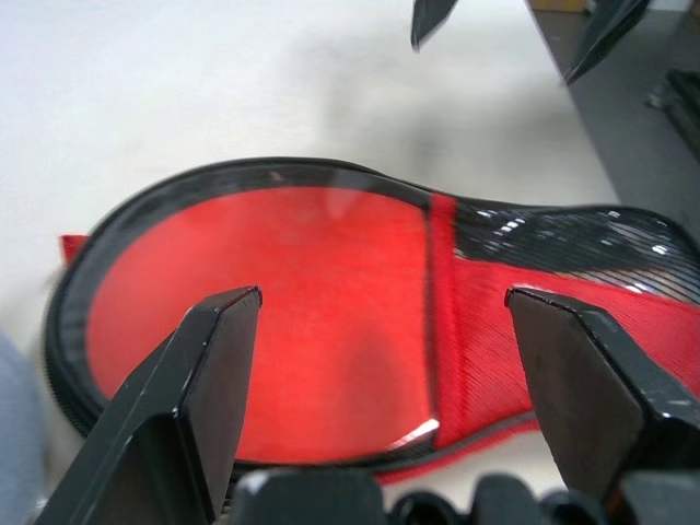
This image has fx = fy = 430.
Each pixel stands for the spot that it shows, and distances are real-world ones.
pixel 536,392 ↔ pixel 336,104 distance: 10.7 inches
pixel 538,374 ↔ pixel 162,364 distance: 2.8 inches
pixel 365,341 ↔ pixel 387,94 distance: 8.9 inches
pixel 162,364 depth (from camera): 2.6 inches
measured depth of pixel 566,375: 3.0 inches
